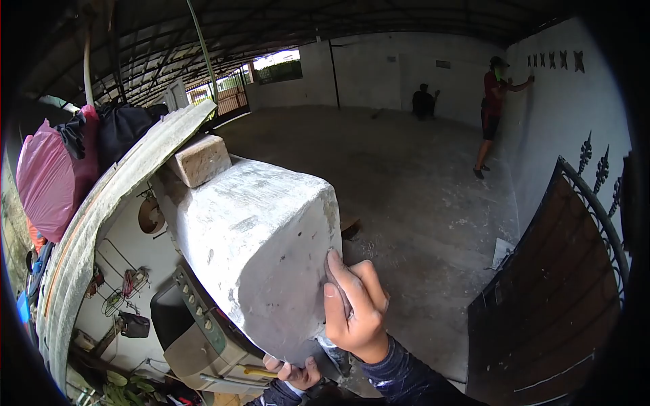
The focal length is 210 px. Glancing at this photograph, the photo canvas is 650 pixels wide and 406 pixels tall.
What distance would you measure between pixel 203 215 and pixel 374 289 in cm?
18.9

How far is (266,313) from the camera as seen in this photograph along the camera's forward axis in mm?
161

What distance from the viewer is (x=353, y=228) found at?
194.6 cm

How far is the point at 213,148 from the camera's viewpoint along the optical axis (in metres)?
0.204

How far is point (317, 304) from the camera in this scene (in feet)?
0.766

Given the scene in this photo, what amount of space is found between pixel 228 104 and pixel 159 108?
797.0 cm

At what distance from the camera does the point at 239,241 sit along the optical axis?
13.7cm

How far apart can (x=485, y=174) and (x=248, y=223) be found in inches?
132.34

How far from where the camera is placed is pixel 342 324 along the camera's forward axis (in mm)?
200

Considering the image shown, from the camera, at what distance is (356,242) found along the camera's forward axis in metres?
1.821

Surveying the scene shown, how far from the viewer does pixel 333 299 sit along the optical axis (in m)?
0.203

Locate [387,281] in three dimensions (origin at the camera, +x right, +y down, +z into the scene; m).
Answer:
(0.534, 0.616, 1.516)

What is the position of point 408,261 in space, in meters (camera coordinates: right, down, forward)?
(0.746, 0.479, 1.592)

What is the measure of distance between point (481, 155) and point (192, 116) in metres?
3.237

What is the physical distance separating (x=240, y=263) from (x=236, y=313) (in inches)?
1.88

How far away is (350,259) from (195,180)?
5.343ft

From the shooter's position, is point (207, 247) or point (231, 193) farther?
point (231, 193)

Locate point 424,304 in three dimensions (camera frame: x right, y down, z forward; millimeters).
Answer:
(825, 789, 1362)

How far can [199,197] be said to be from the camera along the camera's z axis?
19.1cm
